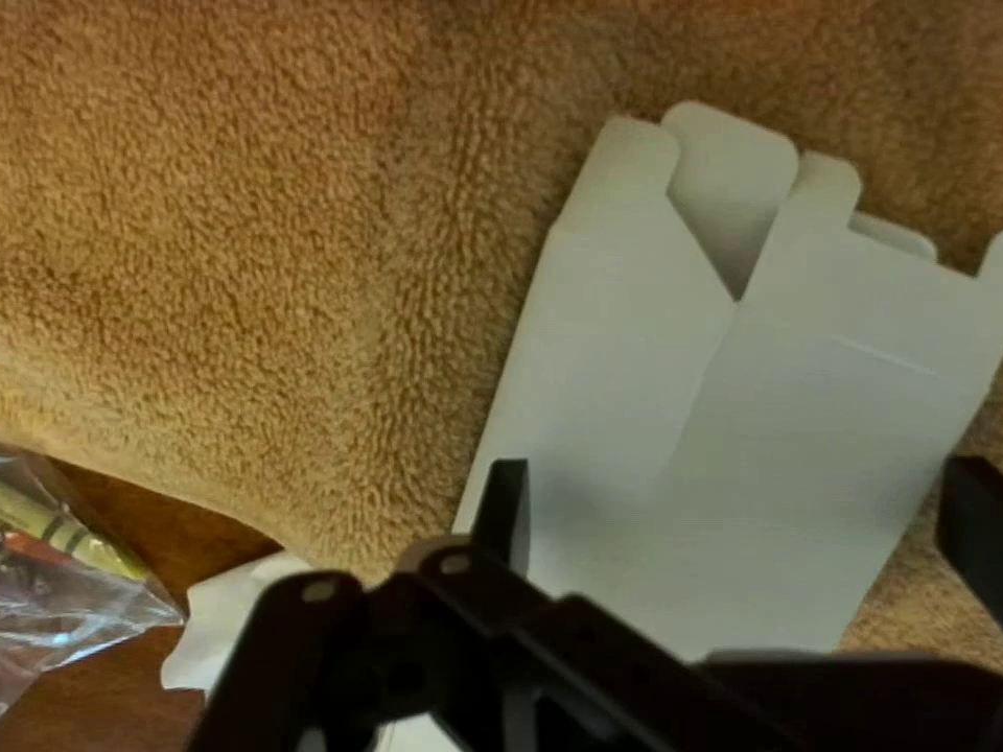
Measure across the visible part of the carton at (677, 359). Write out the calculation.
True span ≈ 8.9 cm
Edge pixels: (528, 289), (935, 480)
Apparent span = √((935 - 528)² + (480 - 289)²) = 450 px
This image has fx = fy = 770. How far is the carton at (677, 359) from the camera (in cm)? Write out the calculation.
Depth = focal length × true span / apparent span = 770 × 8.9 / 450 = 15.2 cm
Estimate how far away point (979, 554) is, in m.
0.143
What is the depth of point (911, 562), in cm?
17.7
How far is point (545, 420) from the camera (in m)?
0.156
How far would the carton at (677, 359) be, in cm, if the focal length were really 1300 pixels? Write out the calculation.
Depth = focal length × true span / apparent span = 1300 × 8.9 / 450 = 25.7 cm
